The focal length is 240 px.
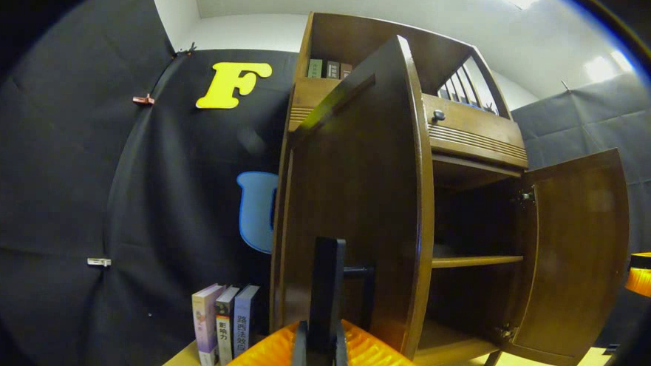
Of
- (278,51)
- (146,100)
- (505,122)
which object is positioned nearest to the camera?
(505,122)

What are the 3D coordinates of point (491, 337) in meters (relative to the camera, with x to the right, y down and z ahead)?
(0.469, 0.453, 0.388)

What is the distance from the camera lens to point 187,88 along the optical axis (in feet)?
2.769

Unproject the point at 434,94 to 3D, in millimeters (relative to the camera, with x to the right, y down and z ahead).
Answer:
(513, -492, 973)

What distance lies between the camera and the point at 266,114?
35.20 inches

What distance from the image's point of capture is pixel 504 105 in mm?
510

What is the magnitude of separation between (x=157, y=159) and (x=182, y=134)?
14.9 centimetres

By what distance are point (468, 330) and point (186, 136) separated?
49.72 inches

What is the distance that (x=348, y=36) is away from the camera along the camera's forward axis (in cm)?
71.4

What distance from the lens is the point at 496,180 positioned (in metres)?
0.526

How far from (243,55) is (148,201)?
88.3 centimetres

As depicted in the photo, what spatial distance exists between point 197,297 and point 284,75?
1.023 m

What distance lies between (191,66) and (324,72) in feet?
2.307

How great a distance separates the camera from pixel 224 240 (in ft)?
2.434

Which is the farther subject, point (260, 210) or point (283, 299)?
point (260, 210)

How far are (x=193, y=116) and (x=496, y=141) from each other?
1012 millimetres

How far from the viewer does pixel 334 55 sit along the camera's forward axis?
0.818 metres

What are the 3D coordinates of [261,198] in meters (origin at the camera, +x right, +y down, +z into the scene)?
(-0.225, 0.060, 0.815)

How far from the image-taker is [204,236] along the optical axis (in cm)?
72.5

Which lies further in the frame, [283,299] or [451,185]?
[451,185]

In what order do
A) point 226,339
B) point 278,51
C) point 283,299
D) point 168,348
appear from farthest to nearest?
point 278,51 → point 168,348 → point 226,339 → point 283,299

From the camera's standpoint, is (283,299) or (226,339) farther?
(226,339)

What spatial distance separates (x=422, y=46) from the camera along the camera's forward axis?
703mm
